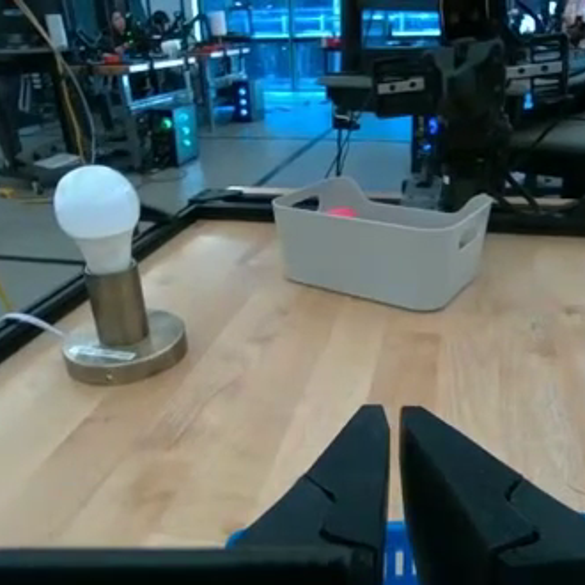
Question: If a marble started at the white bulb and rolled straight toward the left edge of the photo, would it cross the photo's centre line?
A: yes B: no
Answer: B

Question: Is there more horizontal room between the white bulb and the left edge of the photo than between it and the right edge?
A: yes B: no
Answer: B

